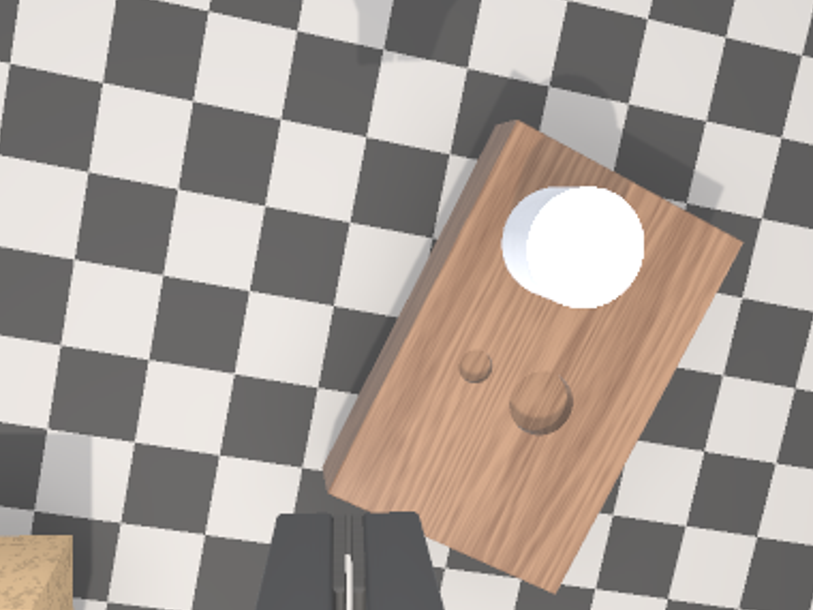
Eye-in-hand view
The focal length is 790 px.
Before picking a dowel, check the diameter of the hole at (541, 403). 1 inch
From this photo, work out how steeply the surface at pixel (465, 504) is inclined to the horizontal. 0°
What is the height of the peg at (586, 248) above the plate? 1 inch
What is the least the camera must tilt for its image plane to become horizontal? 13°
